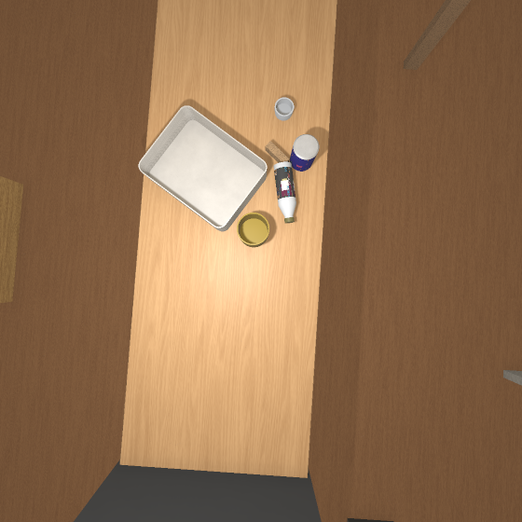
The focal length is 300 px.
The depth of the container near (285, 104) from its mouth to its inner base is 2.5 cm.
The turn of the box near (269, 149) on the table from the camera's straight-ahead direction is 46 degrees.
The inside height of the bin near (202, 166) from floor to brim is 7.8 cm.
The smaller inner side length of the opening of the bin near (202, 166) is 23.5 cm.
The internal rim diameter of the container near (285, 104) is 5.2 cm.
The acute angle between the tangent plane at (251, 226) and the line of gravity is 90 degrees.
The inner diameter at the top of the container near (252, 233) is 8.7 cm.
